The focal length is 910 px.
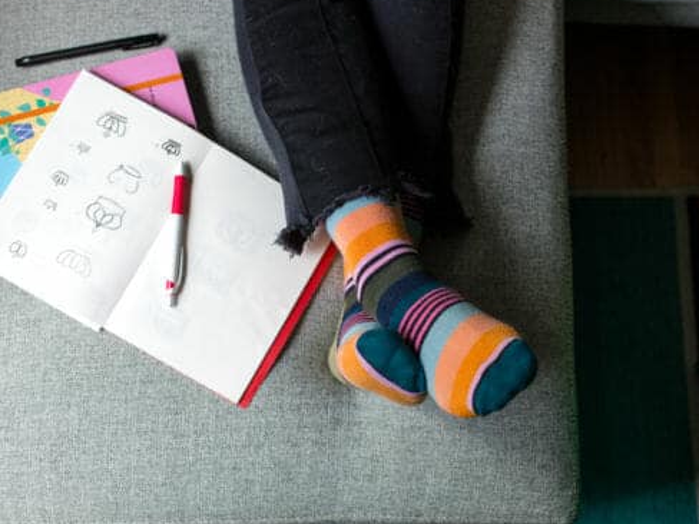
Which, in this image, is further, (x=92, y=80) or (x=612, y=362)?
(x=612, y=362)

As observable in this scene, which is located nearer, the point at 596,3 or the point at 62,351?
the point at 62,351

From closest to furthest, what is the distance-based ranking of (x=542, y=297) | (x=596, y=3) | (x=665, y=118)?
1. (x=542, y=297)
2. (x=596, y=3)
3. (x=665, y=118)

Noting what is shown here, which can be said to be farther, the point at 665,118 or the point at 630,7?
the point at 665,118

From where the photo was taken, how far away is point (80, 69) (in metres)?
0.94

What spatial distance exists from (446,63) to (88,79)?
1.17 feet

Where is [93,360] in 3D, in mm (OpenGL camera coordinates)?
(-241, -92, -861)

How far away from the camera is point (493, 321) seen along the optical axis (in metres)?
0.77

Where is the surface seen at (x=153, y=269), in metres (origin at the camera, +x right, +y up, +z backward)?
(-0.19, -0.01, -0.88)

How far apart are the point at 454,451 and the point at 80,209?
0.43 metres

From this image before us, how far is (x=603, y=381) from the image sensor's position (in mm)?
1267

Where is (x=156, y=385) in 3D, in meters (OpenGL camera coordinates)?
(-0.18, -0.12, -0.86)

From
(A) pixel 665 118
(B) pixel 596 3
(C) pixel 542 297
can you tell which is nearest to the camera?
(C) pixel 542 297

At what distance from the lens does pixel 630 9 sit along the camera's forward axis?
1135 mm

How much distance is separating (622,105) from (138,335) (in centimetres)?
85

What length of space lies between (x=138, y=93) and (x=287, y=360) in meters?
0.31

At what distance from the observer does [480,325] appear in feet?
2.51

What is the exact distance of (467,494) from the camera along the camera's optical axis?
0.85m

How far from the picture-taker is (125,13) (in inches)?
37.3

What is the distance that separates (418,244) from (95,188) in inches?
12.6

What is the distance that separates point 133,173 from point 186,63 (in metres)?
0.13

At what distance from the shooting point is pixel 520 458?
86 centimetres

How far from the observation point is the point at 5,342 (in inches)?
34.4
